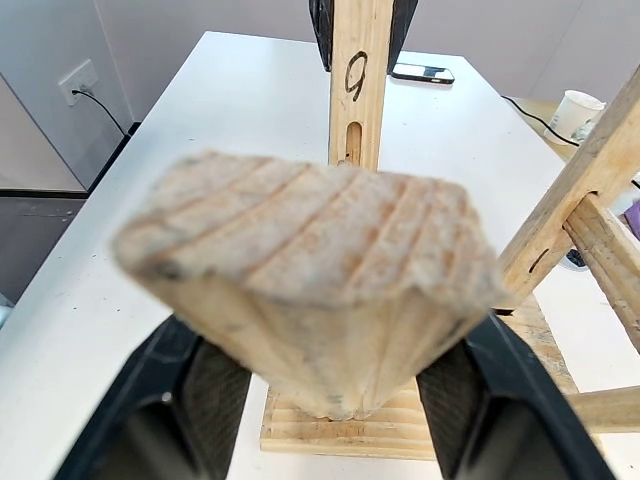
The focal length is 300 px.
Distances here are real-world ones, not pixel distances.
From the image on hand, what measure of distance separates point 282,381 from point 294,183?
4.8cm

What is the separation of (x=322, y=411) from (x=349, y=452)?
137mm

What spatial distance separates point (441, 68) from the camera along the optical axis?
736 millimetres

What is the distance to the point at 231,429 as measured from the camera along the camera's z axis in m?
0.076

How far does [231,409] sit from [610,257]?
0.178 metres

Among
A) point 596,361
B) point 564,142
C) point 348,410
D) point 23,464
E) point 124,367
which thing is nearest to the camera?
point 124,367

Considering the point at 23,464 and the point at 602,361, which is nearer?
the point at 23,464

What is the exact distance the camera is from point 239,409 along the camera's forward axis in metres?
0.081

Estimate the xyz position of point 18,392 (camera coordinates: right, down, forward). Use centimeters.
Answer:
(-21.8, 10.0, 21.1)

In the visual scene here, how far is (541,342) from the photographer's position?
246 millimetres

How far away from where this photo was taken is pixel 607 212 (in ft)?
0.539

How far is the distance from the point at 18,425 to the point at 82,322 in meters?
0.078

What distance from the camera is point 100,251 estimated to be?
0.982 feet

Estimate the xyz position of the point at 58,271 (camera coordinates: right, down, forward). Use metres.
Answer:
(-0.247, 0.018, 0.280)

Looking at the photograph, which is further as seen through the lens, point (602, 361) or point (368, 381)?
point (602, 361)

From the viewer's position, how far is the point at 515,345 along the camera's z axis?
0.208 feet

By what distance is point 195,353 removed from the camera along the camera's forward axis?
0.201 feet

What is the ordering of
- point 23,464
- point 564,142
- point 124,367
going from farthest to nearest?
point 564,142
point 23,464
point 124,367

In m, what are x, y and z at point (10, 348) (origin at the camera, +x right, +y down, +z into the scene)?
(-0.244, 0.075, 0.231)

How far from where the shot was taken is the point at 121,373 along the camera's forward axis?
6.0 centimetres

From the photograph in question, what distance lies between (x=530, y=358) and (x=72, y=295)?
0.332 m

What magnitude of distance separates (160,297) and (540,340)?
0.288 m

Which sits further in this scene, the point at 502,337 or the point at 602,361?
the point at 602,361
